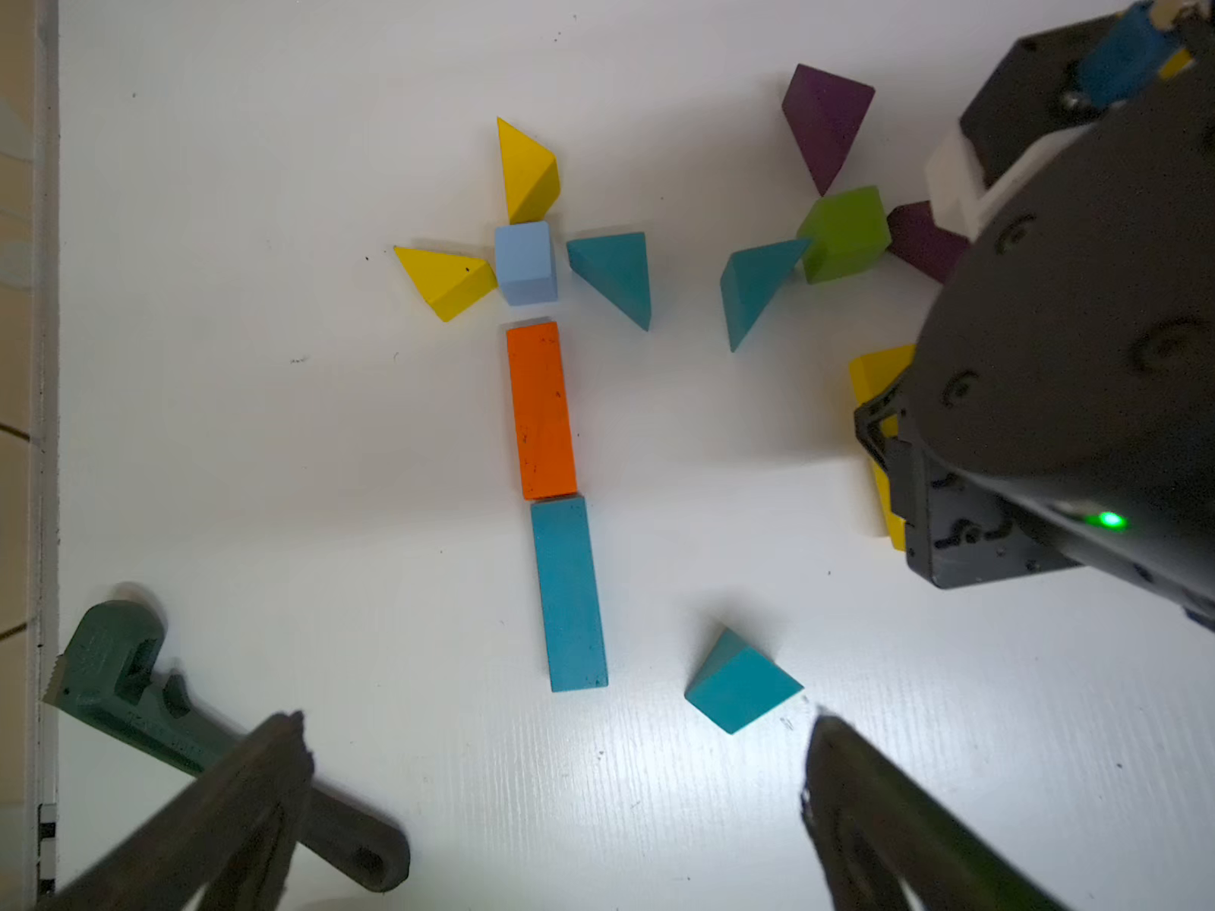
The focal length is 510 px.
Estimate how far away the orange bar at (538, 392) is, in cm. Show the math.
Real size ≈ 8.9 cm
Endpoints: (530, 326), (551, 498)
Apparent size = √((551 − 530)² + (498 − 326)²) = 173 px
Distance = focal length × real size / apparent size = 510 × 8.9 / 173 = 26.2 cm
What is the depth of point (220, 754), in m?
0.27
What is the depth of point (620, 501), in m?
0.28
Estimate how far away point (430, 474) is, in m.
0.29
